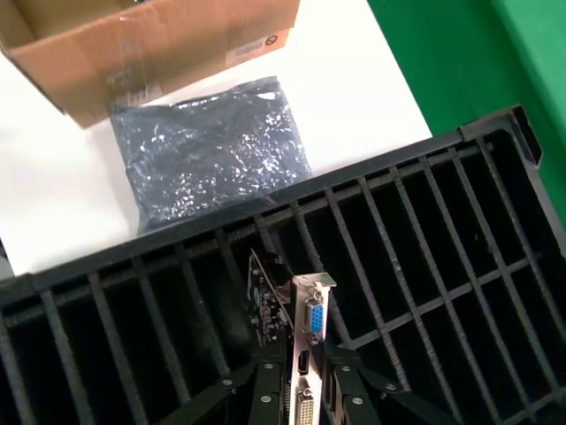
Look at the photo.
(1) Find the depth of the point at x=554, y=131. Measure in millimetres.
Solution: Roughly 626mm
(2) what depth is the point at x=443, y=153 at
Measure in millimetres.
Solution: Roughly 387mm
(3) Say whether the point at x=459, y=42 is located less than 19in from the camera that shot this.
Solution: Nope
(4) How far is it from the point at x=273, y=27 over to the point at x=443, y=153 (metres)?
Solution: Roughly 0.264m
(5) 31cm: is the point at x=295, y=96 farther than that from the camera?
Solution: Yep
